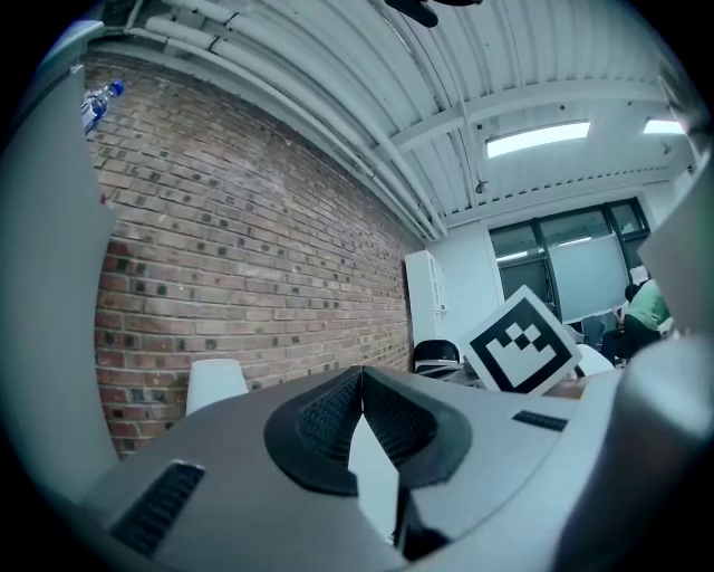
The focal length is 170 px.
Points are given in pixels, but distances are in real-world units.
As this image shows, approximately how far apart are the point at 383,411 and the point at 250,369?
2.334ft

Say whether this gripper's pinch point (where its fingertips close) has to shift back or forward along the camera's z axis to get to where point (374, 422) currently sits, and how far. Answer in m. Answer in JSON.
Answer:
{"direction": "back", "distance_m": 0.023}

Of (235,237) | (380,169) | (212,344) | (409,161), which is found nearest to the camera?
(212,344)

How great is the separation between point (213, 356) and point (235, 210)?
0.601m

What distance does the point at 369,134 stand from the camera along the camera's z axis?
1.323 metres

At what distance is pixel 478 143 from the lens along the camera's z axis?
1.292 m

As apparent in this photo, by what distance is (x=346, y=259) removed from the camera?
1.158 metres

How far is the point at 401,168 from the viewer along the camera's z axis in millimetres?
1350

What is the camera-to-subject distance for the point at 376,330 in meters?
1.308

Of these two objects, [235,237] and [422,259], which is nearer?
[235,237]

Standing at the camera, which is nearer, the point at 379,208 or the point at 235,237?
the point at 235,237

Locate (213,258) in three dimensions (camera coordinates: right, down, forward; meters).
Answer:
(-0.556, -0.096, 0.522)

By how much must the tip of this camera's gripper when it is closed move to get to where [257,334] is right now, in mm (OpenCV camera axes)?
(-428, 156, 506)

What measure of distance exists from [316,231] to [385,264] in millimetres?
830

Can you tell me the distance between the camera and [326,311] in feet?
3.076

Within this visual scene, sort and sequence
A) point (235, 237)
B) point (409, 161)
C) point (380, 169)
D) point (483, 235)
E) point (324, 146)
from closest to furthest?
point (235, 237) < point (324, 146) < point (380, 169) < point (409, 161) < point (483, 235)

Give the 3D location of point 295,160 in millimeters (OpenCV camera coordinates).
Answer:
(-416, -799, 909)

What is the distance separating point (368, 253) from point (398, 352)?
98.4 centimetres

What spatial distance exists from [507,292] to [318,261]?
308.7cm

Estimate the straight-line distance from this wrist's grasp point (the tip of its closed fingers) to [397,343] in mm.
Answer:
1571

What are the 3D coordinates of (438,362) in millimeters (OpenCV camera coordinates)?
(759, 754, 1438)

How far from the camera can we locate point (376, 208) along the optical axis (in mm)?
1698

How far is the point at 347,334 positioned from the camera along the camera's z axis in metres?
1.038

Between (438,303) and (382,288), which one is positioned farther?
(438,303)

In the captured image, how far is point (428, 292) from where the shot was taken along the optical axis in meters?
1.692

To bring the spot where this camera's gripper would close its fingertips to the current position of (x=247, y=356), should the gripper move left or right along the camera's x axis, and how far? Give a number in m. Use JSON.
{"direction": "left", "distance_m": 0.452}

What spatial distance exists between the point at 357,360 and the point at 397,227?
1.671 metres
